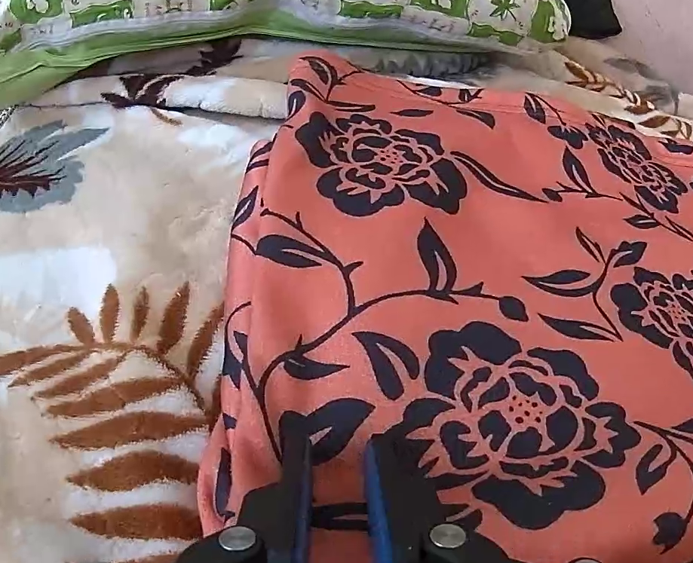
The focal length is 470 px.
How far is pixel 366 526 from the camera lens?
4.12 inches

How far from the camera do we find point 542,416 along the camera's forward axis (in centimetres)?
12.5

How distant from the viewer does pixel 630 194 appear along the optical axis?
0.22m

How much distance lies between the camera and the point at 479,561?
67mm

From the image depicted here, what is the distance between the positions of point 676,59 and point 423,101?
1.271 ft

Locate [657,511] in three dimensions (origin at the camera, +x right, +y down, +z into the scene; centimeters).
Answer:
(8.9, 6.1, 9.6)

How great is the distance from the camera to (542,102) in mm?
259

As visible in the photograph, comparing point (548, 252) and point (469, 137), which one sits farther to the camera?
point (469, 137)

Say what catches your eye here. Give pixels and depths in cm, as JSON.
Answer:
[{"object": "orange garment", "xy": [558, 303], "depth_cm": 15.9}, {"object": "leaf-print blanket", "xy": [45, 295], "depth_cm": 17.9}]

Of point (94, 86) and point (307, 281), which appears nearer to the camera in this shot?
point (307, 281)

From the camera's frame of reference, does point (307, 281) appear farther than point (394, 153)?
No

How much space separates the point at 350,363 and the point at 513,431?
0.05m

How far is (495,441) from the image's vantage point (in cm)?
12.0

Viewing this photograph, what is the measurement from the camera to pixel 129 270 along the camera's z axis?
0.19 m

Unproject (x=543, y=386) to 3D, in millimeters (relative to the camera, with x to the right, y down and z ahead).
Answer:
(62, 31, 133)

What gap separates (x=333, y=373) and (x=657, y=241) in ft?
0.59

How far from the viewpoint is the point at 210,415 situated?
0.15 m

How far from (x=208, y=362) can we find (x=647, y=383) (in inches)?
6.16
